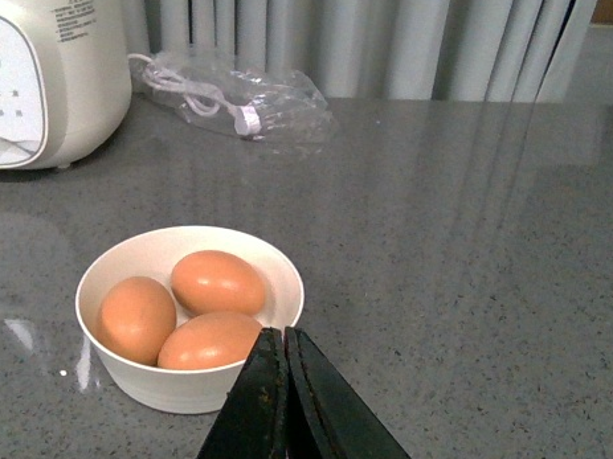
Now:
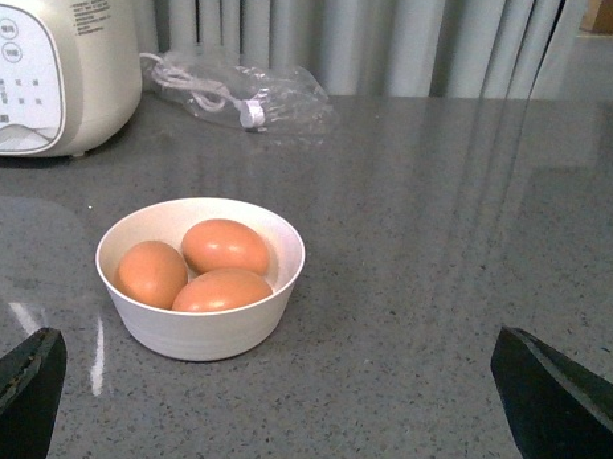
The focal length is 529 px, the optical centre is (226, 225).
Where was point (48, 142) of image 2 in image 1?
[30, 155]
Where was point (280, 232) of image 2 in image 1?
[276, 265]
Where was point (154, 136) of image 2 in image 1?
[144, 145]
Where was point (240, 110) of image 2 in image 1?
[235, 116]
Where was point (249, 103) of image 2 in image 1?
[244, 110]
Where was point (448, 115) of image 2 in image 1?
[451, 121]
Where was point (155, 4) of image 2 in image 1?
[146, 2]
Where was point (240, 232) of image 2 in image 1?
[233, 265]
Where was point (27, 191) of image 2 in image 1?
[8, 208]
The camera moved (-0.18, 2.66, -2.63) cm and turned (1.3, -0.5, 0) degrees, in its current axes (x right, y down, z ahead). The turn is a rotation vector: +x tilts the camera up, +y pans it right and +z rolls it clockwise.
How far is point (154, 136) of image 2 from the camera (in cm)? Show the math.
Same point in image 1: (144, 145)
Lens distortion: small
Corrected for the turn = (144, 145) rotated by (-1.3, 0.5, 0) degrees = (149, 157)
Disparity in y = 157 − 136 = 21 px
Pixels from centre = 157 − 225 = -68 px
Depth = (focal length × move down − pixels from centre × move ahead) ÷ disparity = (529 × 2.66 − (-68) × (-2.63)) ÷ 21 = (1407.14 − 178.84) ÷ 21 = 1228.3 ÷ 21 = 58.5 cm
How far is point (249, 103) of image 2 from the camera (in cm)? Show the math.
Same point in image 1: (244, 110)
Lens distortion: small
Corrected for the turn = (244, 110) rotated by (-1.3, 0.5, 0) degrees = (249, 122)
Disparity in y = 122 − 103 = 19 px
Pixels from centre = 122 − 225 = -103 px
Depth = (focal length × move down − pixels from centre × move ahead) ÷ disparity = (529 × 2.66 − (-103) × (-2.63)) ÷ 19 = (1407.14 − 270.89) ÷ 19 = 1136.25 ÷ 19 = 59.8 cm
